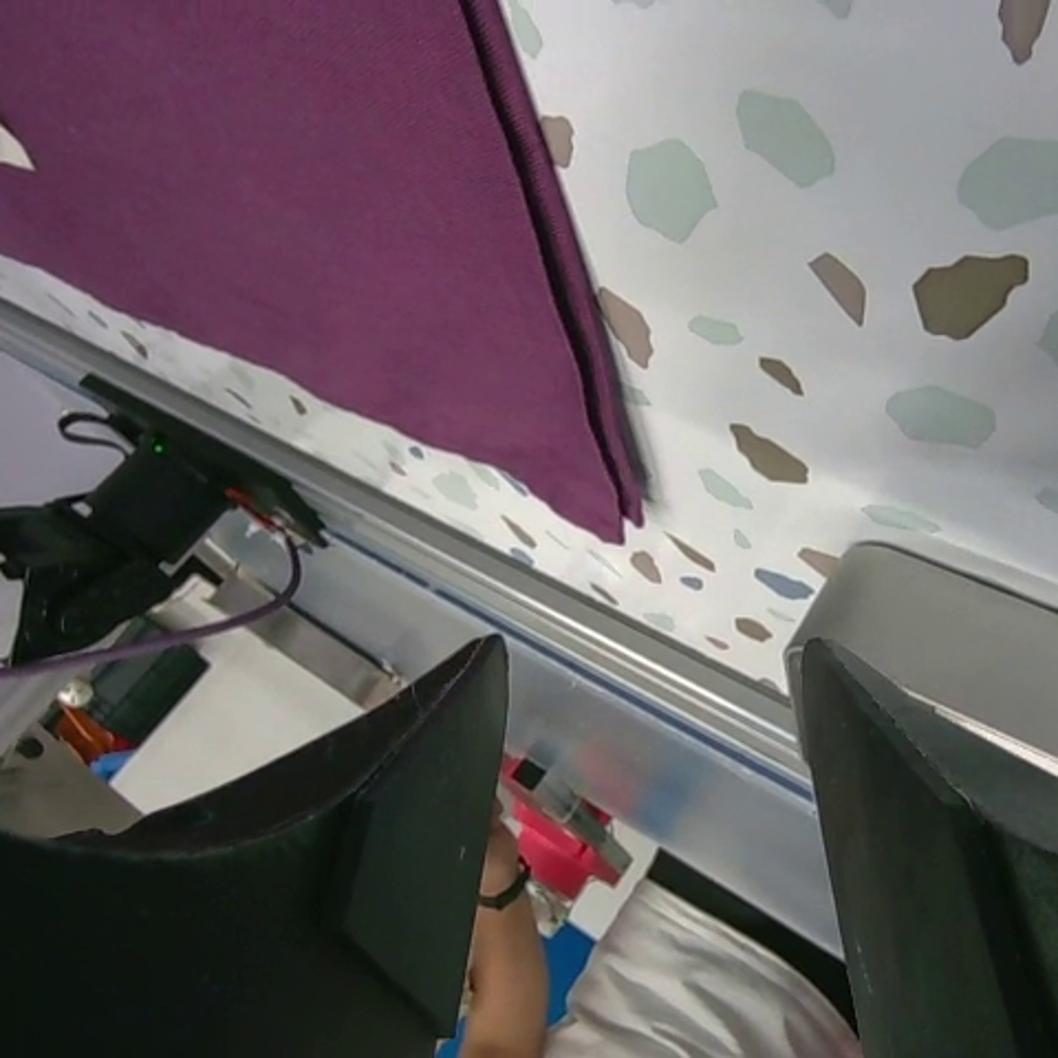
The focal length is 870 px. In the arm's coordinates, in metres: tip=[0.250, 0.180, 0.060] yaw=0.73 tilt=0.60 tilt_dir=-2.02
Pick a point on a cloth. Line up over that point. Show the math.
Cloth: pixel (307, 186)
Spot straight below the gripper: (800, 427)
Gap right in the picture ≈ -0.126 m
Gap up in the picture ≈ 0.005 m
Picture right, in the arm's axes = (cos(yaw), sin(yaw)) = (cos(0.73), sin(0.73)) = (0.745, 0.667)
Picture up, in the arm's axes = (-sin(yaw), cos(yaw)) = (-0.667, 0.745)
Move = gap right × picture right + gap up × picture up = -0.126 × (0.745, 0.667) + 0.005 × (-0.667, 0.745) = (-0.097, -0.080) m
Target = tip + move = (0.250, 0.180) + (-0.097, -0.080) = (0.153, 0.100) m
Distance to move = √((-0.097)² + (-0.080)²) = 0.126 m
Lined up to begin with (within 0.02 m)? 0.126 ≥ 0.02, so no
